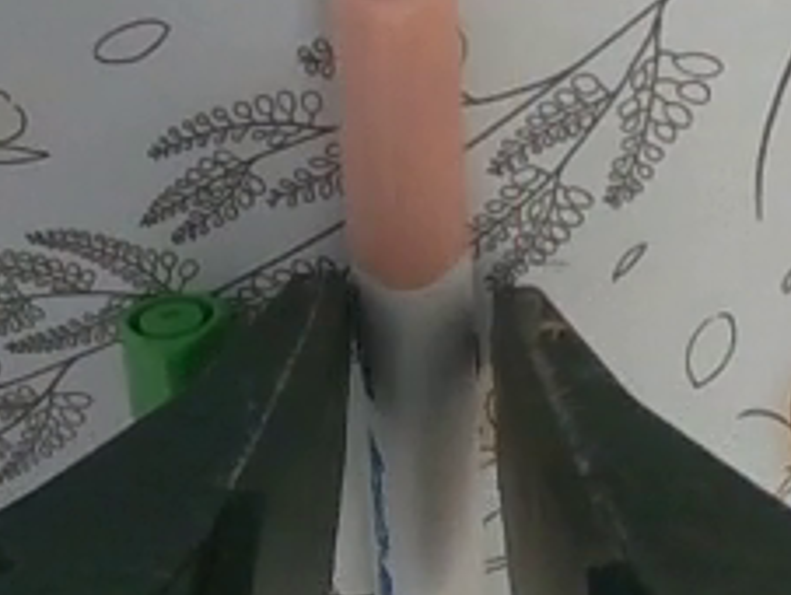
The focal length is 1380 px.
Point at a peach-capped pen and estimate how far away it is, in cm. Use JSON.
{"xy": [397, 134], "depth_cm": 13.5}
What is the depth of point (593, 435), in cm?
9.7
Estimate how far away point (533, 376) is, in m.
0.112
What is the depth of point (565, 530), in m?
0.080
